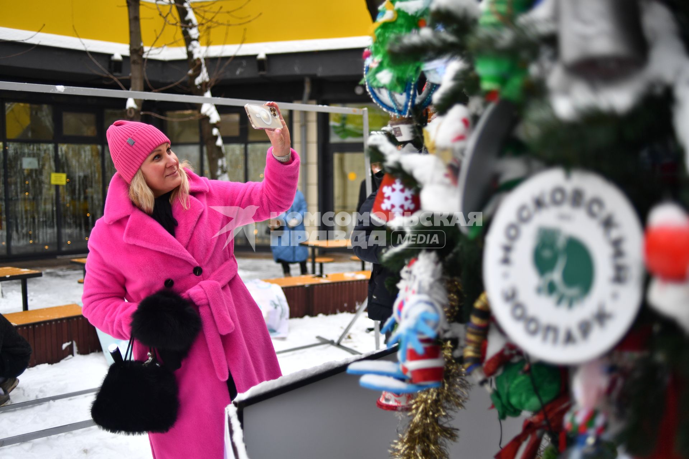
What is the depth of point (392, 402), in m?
1.16
